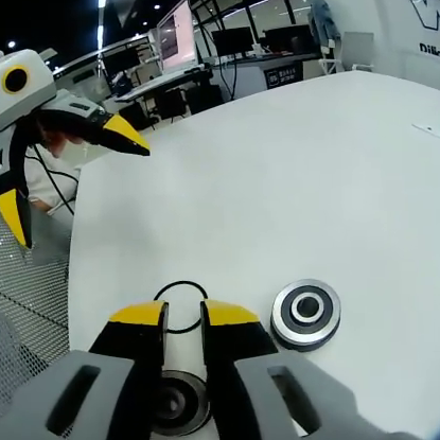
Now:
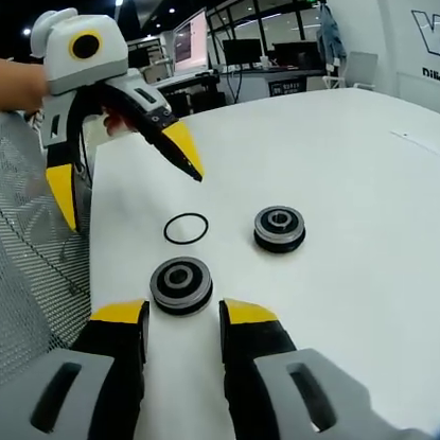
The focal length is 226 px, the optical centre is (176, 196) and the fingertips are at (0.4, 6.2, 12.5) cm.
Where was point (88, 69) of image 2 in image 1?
[22, 100]
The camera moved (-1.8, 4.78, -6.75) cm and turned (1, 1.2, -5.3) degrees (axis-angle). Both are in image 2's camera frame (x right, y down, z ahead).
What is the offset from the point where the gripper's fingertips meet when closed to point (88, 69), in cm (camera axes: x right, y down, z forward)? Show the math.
In image 1: (22, 100)
Lens distortion: too large to triangulate
Depth ≈ 16.0 cm
Right of the camera ≈ -7.5 cm
Down from the camera ≈ -10.9 cm
Offset = (right, down, depth) − fingertips = (-7.5, -10.9, 16.0) − (0.4, 6.2, 12.5) = (-7.9, -17.1, 3.5) cm
Would the fingertips close on that exact spot? no
